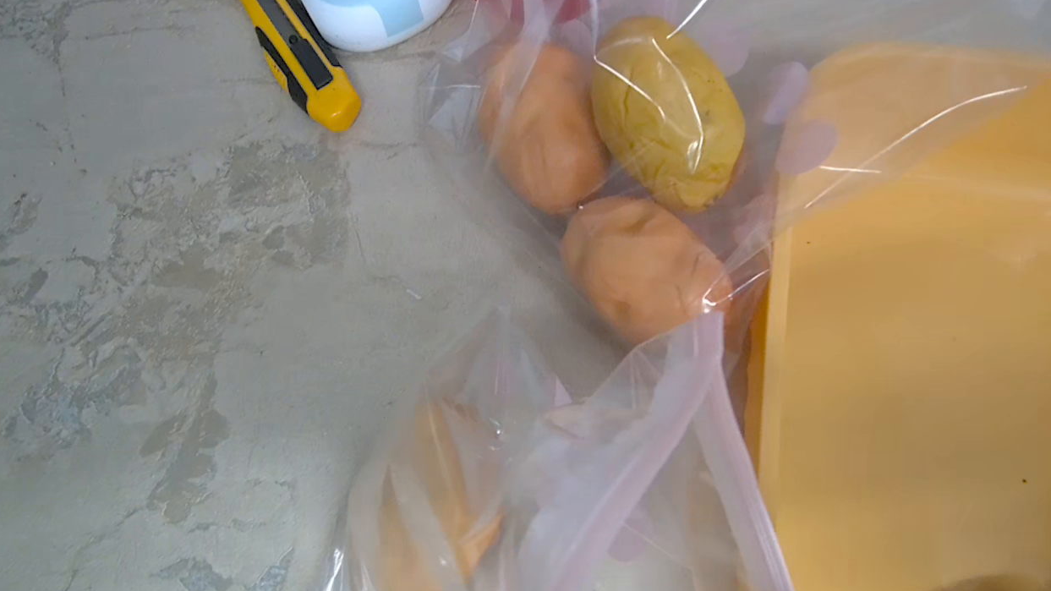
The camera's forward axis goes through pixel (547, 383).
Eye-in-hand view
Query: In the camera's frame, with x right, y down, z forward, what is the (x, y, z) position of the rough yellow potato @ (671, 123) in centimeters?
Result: [6.6, -10.4, 25.0]
